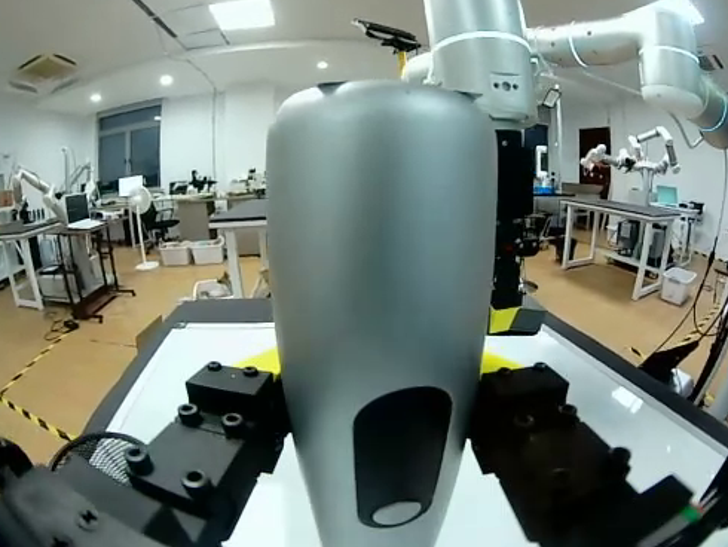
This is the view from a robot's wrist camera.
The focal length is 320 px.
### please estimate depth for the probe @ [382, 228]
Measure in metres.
0.06 m

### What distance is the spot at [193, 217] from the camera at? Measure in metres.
3.54 m

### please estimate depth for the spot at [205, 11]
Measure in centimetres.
185 cm

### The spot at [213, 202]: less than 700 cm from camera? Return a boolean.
True

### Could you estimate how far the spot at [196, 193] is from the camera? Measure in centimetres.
367 cm

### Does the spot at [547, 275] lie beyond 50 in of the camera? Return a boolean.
True

